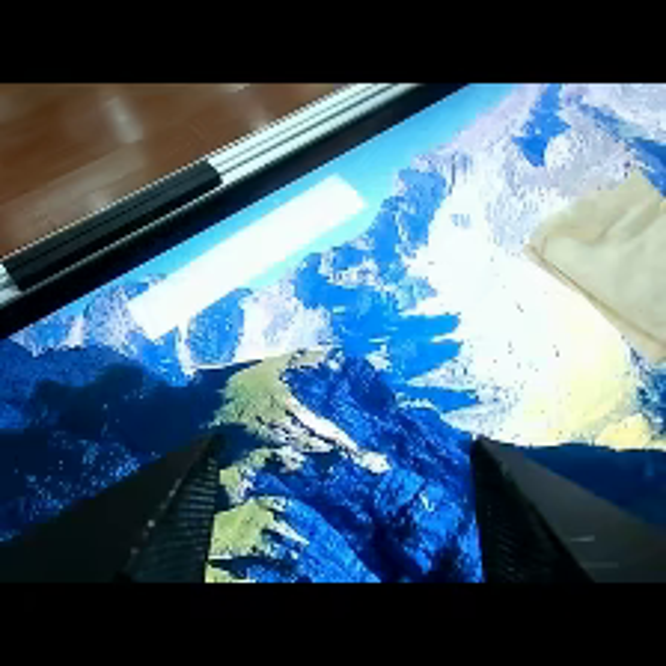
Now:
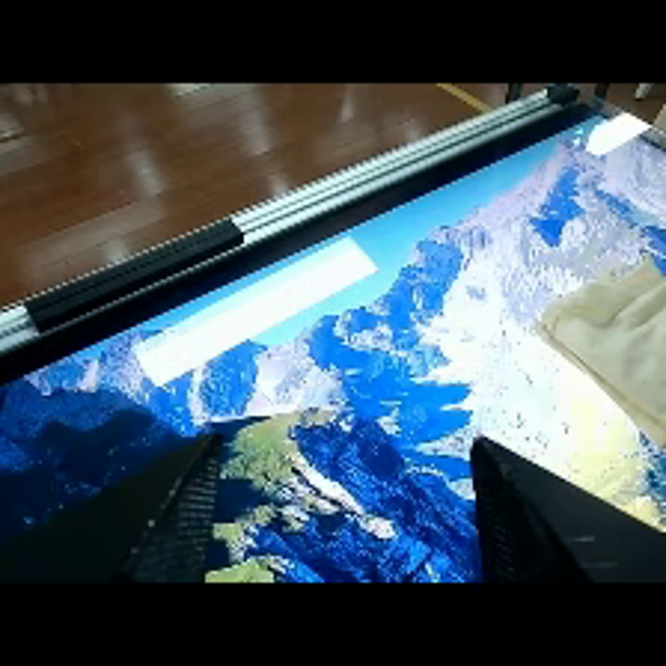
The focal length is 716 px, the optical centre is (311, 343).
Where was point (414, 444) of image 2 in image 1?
[406, 378]
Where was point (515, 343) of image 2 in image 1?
[503, 268]
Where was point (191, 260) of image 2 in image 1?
[168, 206]
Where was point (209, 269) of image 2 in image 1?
[188, 214]
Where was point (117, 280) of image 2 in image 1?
[94, 233]
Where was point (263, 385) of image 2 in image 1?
[250, 329]
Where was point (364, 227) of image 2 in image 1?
[343, 159]
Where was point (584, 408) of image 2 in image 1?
[574, 330]
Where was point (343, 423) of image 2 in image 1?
[333, 362]
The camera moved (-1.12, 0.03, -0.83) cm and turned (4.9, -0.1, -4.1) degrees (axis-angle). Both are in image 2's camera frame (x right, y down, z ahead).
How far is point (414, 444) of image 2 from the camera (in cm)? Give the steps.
In image 1: (406, 378)
Lens distortion: small
Without the rotation = (406, 378) rotated by (-4.9, 0.1, 4.1) degrees = (403, 447)
Shift in x = 403 − 414 = -11 px
Pixels from centre = 403 − 311 = 92 px
Depth = (focal length × move right − pixels from centre × move ahead) / shift = (716 × (-1.12) − 92 × (-0.83)) / (-11) = (-801.92 − (-76.36)) / (-11) = -725.56 / (-11) = 66.0 cm
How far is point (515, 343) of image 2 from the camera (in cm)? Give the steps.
In image 1: (503, 268)
Lens distortion: small
Without the rotation = (503, 268) rotated by (-4.9, 0.1, 4.1) degrees = (506, 343)
Shift in x = 506 − 515 = -9 px, too small to triangulate
Depth ≈ 73.6 cm
